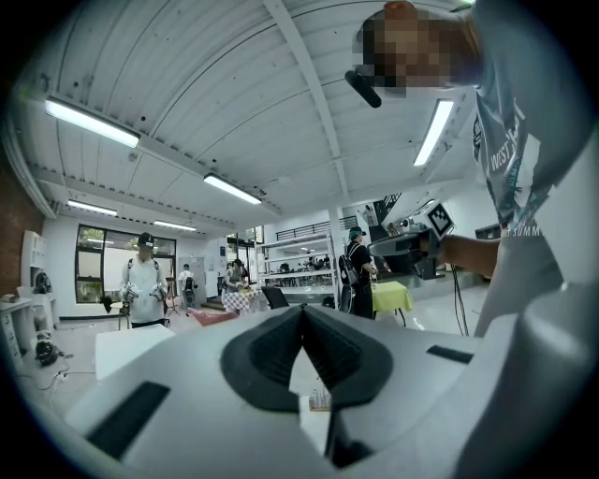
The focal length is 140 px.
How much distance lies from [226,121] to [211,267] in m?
4.94

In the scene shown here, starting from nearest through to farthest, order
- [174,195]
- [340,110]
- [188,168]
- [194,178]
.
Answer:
1. [340,110]
2. [188,168]
3. [194,178]
4. [174,195]

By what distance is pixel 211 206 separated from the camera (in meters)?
2.97

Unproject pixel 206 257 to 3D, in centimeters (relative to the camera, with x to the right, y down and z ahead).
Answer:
(-342.1, 69.2, 463.8)

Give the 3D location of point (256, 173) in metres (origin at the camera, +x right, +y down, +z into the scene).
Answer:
(-0.713, -1.104, 2.199)

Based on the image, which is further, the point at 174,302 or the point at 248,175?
the point at 174,302

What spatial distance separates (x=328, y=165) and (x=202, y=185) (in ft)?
7.42

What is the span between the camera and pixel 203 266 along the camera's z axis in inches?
174.98

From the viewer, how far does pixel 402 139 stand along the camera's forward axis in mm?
1566

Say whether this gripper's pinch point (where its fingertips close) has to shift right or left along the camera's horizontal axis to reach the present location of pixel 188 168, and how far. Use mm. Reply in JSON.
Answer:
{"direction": "left", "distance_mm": 1470}

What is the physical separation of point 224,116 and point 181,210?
9.082ft

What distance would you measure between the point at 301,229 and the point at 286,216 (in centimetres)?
102.4

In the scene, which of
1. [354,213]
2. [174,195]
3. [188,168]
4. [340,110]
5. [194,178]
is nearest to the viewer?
[340,110]

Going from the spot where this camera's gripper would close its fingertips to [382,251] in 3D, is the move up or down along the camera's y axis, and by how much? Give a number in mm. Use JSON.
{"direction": "up", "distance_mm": 29}

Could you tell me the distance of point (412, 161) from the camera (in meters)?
2.04

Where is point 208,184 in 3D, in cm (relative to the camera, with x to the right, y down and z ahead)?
(-163.4, -97.6, 219.1)

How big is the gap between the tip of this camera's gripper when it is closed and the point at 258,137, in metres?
1.97

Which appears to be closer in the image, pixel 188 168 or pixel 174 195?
pixel 188 168

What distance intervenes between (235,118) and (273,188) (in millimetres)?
1616

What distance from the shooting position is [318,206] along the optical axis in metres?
3.41

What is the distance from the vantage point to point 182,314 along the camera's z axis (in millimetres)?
2893

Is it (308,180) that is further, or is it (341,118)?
(308,180)

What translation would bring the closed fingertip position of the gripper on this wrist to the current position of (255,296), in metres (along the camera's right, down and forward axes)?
(-0.869, 1.060, 2.460)

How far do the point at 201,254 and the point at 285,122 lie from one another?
5.05 metres

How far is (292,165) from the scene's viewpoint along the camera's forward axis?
211.8cm

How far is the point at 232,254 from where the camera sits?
5013 millimetres

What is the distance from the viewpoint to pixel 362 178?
2.63 metres
